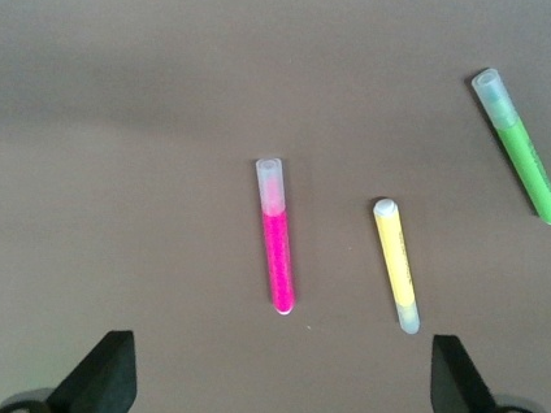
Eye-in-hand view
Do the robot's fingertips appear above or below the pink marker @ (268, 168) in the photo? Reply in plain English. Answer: The robot's fingertips appear below the pink marker @ (268, 168) in the photo.
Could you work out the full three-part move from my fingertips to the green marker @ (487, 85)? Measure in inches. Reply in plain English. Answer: Measured from the fingertips in the gripper frame, the green marker @ (487, 85) lies 4.3 inches right, 4.0 inches up and 5.2 inches forward.
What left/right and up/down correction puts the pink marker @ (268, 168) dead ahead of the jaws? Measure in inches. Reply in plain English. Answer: To center the pink marker @ (268, 168) on the tool axis, the gripper moves 0.7 inches left and 2.1 inches up.
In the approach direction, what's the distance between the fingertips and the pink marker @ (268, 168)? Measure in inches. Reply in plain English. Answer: The along-axis distance from the fingertips to the pink marker @ (268, 168) works out to 5.9 inches.
